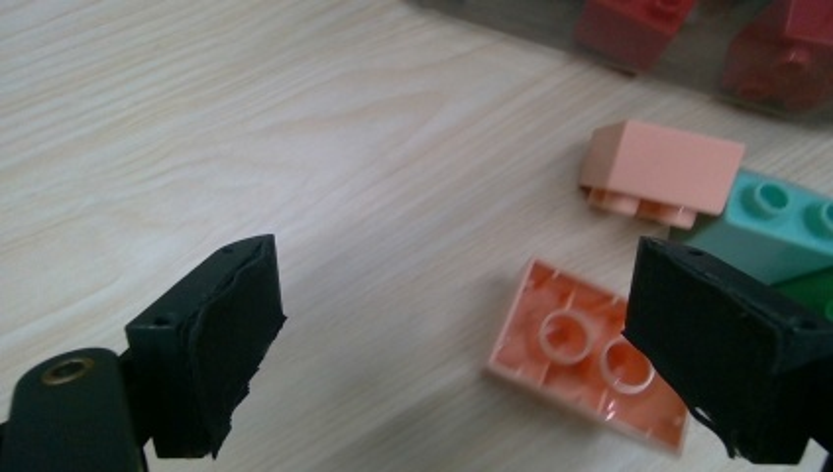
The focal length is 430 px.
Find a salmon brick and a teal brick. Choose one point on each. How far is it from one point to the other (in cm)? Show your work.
Salmon brick: pixel (665, 166), depth ≈ 11.5 cm
Teal brick: pixel (777, 225), depth ≈ 11.2 cm
Difference across the image ≈ 3.2 cm
Depth difference = 11.5 - 11.2 = 0.3 cm
Distance = √(difference across the image² + depth difference²) = √(3.2² + 0.3²) = 3.2 cm
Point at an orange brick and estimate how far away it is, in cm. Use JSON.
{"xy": [578, 358], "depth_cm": 11.6}
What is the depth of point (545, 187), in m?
0.15
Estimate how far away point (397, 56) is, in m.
0.17
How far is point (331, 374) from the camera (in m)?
0.13
